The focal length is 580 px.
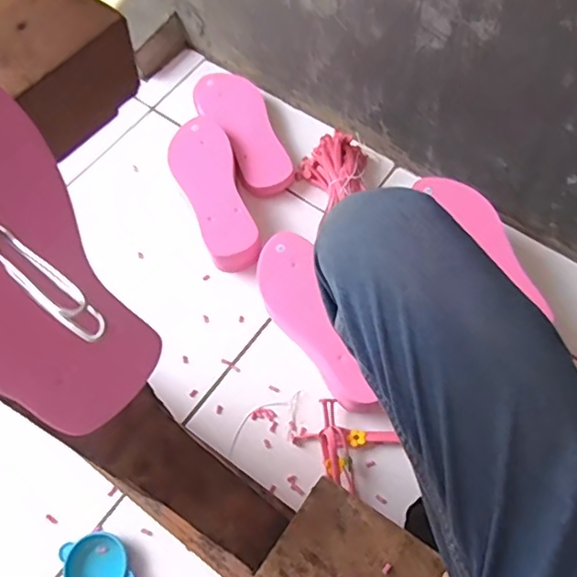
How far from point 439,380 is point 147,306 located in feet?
1.599

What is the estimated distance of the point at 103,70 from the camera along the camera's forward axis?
23.5 cm

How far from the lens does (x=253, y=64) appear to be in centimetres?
93.3

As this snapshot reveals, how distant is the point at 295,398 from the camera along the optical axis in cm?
72.7

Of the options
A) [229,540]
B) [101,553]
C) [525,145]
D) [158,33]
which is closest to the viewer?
[229,540]

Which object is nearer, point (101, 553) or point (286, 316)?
point (101, 553)

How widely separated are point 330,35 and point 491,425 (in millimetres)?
592

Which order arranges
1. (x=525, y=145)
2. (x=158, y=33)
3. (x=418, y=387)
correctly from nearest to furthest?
1. (x=418, y=387)
2. (x=525, y=145)
3. (x=158, y=33)

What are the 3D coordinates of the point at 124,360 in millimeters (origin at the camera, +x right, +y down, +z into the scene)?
(-95, 41, 332)

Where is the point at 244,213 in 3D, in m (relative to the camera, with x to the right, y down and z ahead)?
(-0.059, -0.102, 0.789)

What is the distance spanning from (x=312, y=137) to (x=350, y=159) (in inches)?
4.32

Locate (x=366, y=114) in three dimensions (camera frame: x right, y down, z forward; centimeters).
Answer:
(11.6, -25.7, 85.1)

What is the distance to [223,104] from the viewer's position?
890 millimetres

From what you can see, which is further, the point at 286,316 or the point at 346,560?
the point at 286,316

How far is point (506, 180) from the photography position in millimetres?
770

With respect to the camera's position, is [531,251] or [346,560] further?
[531,251]

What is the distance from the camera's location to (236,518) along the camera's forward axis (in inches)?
21.21

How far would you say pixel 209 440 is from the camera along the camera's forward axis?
706 mm

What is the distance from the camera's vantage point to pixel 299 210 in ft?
2.843

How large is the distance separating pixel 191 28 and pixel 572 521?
904mm

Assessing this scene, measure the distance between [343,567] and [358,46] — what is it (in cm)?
62.8

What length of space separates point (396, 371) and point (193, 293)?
1.450 ft

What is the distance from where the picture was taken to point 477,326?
0.398 meters
